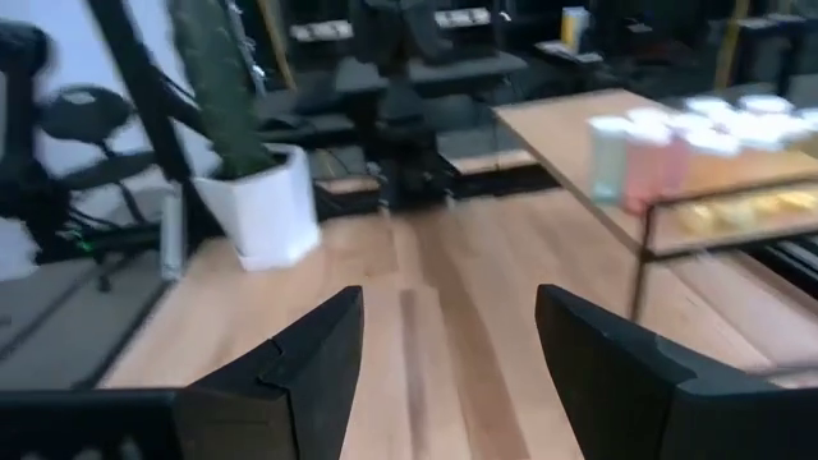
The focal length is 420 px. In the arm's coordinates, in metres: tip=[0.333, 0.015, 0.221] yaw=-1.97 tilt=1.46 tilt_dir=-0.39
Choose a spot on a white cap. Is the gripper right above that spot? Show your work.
White cap: at (717, 145)
Where the gripper would land: below the picture
Offset right in the picture ≈ 0.167 m
Offset up in the picture ≈ 0.151 m
Picture right, in the arm's axes = (cos(yaw), sin(yaw)) = (cos(-1.97), sin(-1.97)) = (-0.389, -0.921)
Picture up, in the arm's axes = (-sin(yaw), cos(yaw)) = (0.921, -0.389)
Move = offset right × picture right + offset up × picture up = 0.167 × (-0.389, -0.921) + 0.151 × (0.921, -0.389) = (0.074, -0.213) m
New position = tip + move = (0.333, 0.015) + (0.074, -0.213) = (0.407, -0.198) m
Length of the move = √(0.074² + (-0.213)²) = 0.225 m
Lined up (within 0.02 m)? 0.225 ≥ 0.02, so no
